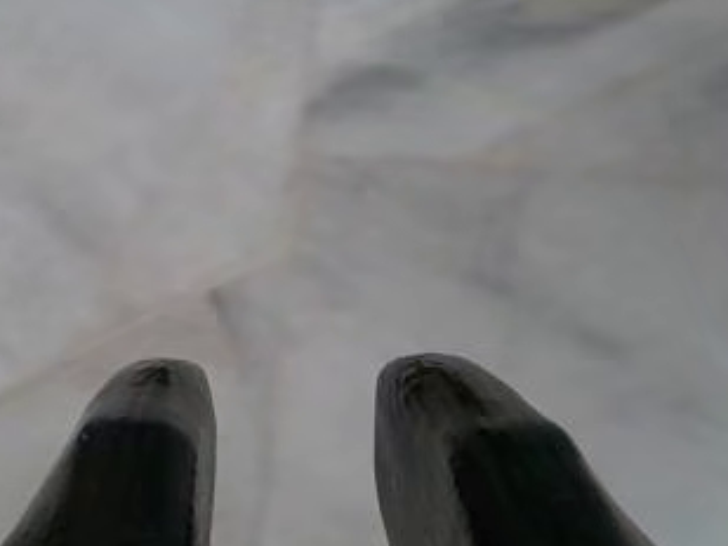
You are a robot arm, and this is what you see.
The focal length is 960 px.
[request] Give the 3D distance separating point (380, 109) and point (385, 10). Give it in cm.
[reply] 9.3 centimetres
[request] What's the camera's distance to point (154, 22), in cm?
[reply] 78.0 centimetres
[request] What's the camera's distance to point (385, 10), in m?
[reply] 0.797 metres
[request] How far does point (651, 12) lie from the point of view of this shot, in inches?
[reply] 33.8 inches
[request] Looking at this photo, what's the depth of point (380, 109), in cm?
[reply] 76.2 centimetres
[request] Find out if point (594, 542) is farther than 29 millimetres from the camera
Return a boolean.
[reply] true
